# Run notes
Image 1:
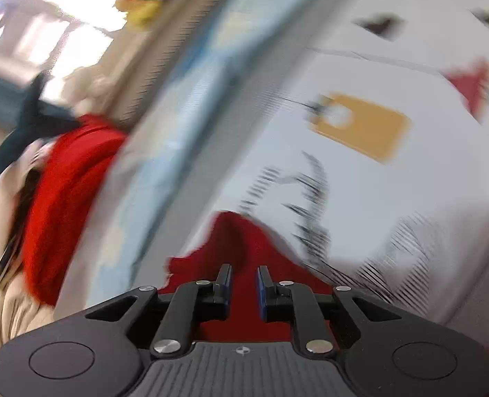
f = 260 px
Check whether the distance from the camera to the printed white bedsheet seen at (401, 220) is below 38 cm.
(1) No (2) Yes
2
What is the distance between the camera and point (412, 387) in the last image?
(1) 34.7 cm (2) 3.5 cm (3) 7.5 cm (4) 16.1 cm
2
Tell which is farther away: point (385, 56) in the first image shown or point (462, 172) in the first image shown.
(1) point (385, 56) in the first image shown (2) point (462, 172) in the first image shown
1
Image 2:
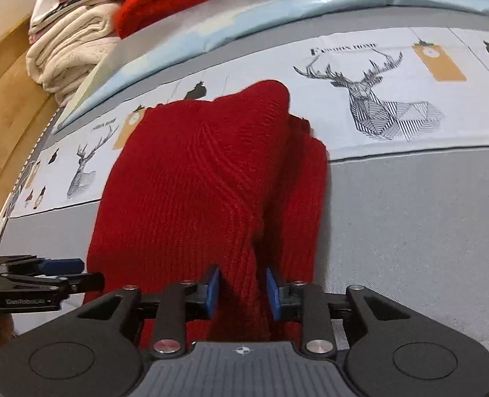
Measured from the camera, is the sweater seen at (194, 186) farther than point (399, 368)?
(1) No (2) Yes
2
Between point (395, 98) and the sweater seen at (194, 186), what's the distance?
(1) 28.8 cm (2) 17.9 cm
1
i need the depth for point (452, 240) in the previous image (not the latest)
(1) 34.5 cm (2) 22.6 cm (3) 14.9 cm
3
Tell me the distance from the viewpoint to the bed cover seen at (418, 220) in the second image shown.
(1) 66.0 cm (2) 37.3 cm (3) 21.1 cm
3
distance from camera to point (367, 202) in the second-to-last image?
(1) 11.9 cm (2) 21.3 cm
2
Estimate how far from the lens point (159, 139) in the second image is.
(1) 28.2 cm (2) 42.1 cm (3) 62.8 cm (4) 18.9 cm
1
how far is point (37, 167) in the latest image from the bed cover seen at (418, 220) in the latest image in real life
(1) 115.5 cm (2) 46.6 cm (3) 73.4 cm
1
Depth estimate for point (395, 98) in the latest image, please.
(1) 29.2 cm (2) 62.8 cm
1
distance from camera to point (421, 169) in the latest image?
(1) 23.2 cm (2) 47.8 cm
1
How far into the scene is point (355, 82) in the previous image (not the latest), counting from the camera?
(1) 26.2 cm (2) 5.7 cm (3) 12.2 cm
1
